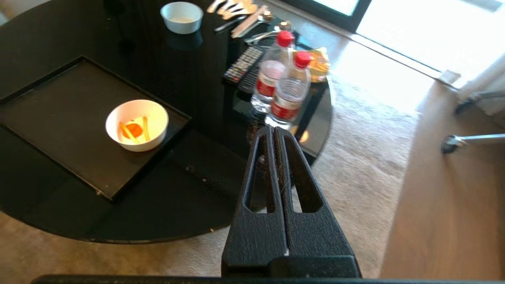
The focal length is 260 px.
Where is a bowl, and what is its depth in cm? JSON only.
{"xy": [128, 114], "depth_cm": 56.1}
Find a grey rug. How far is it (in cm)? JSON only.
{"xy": [360, 167], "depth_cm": 114.7}
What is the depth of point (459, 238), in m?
1.028
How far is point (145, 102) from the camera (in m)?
0.562
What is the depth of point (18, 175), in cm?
47.3
